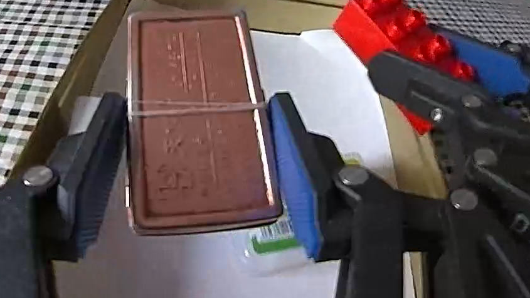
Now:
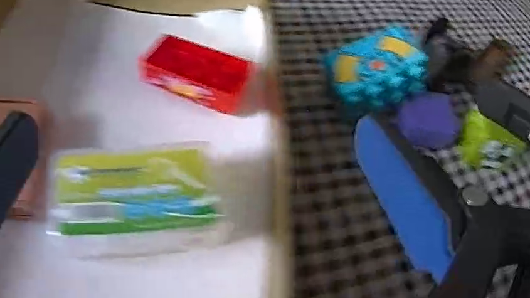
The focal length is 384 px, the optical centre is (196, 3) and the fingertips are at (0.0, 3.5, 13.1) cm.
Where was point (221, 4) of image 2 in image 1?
[325, 23]
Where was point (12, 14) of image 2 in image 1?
[120, 26]
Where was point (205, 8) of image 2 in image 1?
[309, 27]
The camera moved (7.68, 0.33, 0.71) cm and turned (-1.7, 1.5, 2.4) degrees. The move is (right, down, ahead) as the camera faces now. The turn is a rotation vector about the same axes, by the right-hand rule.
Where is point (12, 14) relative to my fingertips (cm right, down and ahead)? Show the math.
In image 1: (120, 26)
Lens distortion: too large to triangulate
Depth by eye: about 27.1 cm
Right of the camera: about -14.1 cm
Down from the camera: about 0.8 cm
Offset = (right, down, depth) - fingertips = (-14.1, 0.8, 27.1) - (0.0, 3.5, 13.1) = (-14.1, -2.7, 14.0) cm
Would closing now pinch that exact spot? no
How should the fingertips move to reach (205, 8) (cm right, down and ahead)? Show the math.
In image 1: (309, 27)
Lens distortion: small
Without the rotation = (309, 27) rotated by (1.7, -1.5, -2.4) degrees = (299, 11)
Disparity in x = 299 - 205 = 94 px
Pixels from centre = 299 - 196 = 103 px
Depth = (focal length * move right - pixels from centre * move ahead) / disparity = (384 * 7.68 - 103 * 0.71) / 94 = (2949.12 - 73.13) / 94 = 2875.99 / 94 = 30.6 cm
Right of the camera = (x - centre x) * depth / focal length = (205 - 196) * 30.6 / 384 = 0.7 cm
Down from the camera = (y - centre y) * depth / focal length = (8 - 3) * 30.6 / 384 = 0.4 cm
Offset = (right, down, depth) - fingertips = (0.7, 0.4, 30.6) - (0.0, 3.5, 13.1) = (0.7, -3.1, 17.5) cm
Would closing now pinch that exact spot? no
